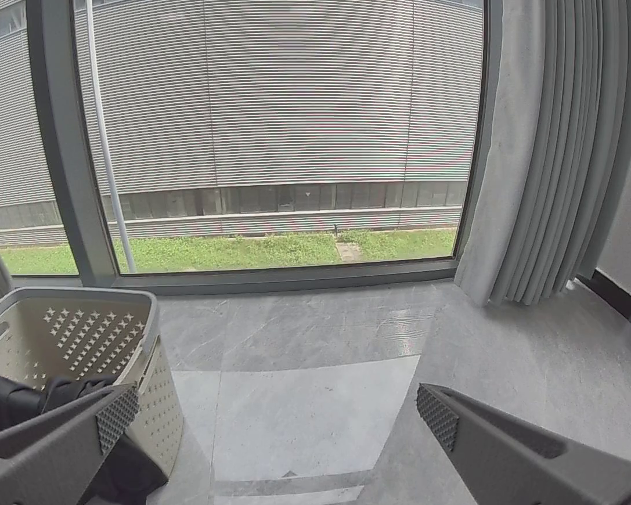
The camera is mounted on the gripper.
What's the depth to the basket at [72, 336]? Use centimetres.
Estimated at 53.3 centimetres.
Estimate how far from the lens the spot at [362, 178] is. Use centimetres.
Maybe 108.6 centimetres.
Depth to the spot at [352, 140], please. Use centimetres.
Roughly 101.2 centimetres.
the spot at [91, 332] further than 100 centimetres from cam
No
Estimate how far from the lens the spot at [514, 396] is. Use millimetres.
It's about 731 millimetres away.
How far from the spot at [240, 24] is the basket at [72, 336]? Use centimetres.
About 98.3 centimetres, straight-line.
